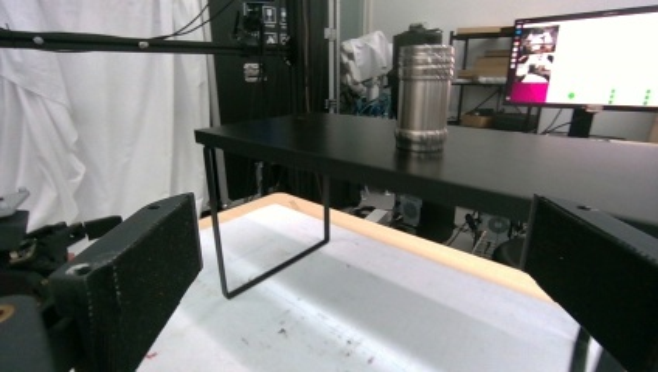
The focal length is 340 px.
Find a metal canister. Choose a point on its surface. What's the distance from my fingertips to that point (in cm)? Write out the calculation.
Where the fingertips would meet: pixel (355, 204), depth: about 11.2 cm
Metal canister: pixel (422, 96), depth: about 25.4 cm
Ahead = object depth - fingertip depth = 25.4 - 11.2 = 14.2 cm
Right of the fingertips: about 6.2 cm
Down from the fingertips: about -7.3 cm
Straight-line distance = sqrt(ahead^2 + right^2 + down^2) = sqrt(14.2^2 + 6.2^2 + (-7.3)^2) = 17.1 cm
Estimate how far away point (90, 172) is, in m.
1.539
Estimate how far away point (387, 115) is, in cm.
244.4
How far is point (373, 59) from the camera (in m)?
2.751
